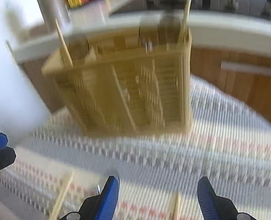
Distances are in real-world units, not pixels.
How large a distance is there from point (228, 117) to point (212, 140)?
5.6 centimetres

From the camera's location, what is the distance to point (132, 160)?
268mm

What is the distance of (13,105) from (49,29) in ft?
0.945

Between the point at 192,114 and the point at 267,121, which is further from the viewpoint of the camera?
the point at 267,121

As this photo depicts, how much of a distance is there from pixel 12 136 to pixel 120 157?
498 millimetres

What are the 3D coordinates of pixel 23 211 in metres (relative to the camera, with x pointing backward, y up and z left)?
(-0.246, -0.162, 0.201)

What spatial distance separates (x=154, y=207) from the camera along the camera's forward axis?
8.35 inches

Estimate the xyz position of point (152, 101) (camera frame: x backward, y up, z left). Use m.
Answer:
(-0.238, 0.011, -0.022)

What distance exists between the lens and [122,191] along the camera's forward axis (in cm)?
23.8

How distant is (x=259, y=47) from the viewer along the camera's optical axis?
0.301 m

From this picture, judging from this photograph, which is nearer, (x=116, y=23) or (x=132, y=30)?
(x=132, y=30)

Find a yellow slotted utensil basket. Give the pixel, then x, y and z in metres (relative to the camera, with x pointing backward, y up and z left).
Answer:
(126, 91), at (-0.227, 0.023, 0.011)

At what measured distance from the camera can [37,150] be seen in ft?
1.089

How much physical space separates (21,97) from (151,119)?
54.9 cm

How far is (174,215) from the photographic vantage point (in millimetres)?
196

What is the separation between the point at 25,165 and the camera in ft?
1.028

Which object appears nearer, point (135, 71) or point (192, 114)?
point (135, 71)

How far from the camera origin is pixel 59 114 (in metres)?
0.388
